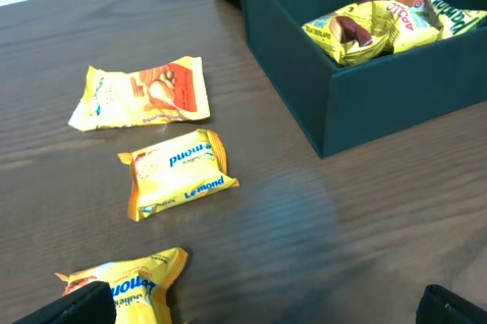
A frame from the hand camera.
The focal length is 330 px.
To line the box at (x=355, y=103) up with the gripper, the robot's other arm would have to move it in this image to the left.
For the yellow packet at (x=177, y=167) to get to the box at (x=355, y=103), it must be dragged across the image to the right.
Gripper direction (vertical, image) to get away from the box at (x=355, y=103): down.
